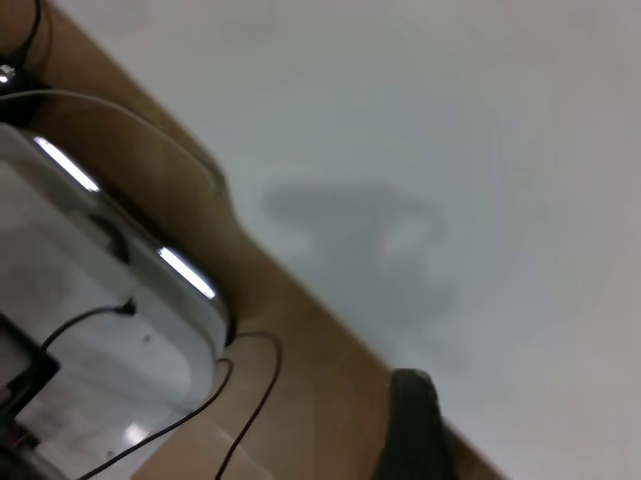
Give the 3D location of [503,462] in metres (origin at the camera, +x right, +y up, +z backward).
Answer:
(0.151, -0.175, -0.493)

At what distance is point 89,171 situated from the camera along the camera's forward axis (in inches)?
17.51

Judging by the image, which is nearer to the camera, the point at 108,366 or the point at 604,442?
the point at 108,366

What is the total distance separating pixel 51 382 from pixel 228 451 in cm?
14.3

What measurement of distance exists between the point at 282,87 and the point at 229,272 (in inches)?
5.63

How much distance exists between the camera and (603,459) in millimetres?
496

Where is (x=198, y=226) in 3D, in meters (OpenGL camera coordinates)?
(-0.086, 0.014, -0.453)

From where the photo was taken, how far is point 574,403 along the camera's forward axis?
48.9cm

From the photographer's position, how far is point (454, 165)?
0.460 m

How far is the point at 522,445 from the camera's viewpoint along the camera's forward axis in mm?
492

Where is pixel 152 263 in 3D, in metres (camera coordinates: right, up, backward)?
(-0.118, -0.013, -0.443)

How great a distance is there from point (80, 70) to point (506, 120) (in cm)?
31.0

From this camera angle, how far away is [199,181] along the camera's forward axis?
449 mm

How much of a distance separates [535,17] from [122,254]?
1.134 ft

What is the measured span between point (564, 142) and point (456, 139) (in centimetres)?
8.2

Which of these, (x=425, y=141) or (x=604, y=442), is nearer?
(x=425, y=141)

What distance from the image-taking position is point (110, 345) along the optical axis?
1.474 feet

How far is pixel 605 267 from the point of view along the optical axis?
0.476m

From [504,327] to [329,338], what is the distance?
0.138m

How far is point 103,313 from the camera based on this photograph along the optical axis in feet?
1.461
